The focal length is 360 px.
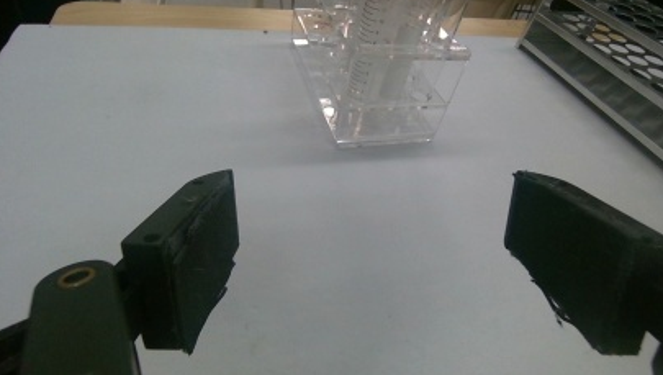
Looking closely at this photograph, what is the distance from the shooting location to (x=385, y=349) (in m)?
0.161

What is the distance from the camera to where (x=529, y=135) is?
0.298m

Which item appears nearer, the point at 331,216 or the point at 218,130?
the point at 331,216

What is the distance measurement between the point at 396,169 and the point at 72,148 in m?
0.202

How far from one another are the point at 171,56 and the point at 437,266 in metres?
0.265

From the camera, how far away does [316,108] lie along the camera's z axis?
277mm

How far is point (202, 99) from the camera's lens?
10.38 inches

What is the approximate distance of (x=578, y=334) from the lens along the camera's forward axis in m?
0.181

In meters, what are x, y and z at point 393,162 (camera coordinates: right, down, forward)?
(0.043, -0.017, 0.248)

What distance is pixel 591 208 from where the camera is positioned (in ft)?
0.242

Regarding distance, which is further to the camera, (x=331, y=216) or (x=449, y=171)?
(x=449, y=171)

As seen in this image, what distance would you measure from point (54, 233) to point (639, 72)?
0.446 m

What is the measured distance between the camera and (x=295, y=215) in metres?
0.204

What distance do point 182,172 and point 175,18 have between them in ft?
0.844

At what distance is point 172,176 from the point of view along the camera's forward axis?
0.210 meters

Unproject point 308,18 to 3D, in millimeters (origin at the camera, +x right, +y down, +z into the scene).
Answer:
(-21, -152, 318)

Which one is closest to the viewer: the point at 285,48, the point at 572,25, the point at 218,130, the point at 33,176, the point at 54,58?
the point at 33,176
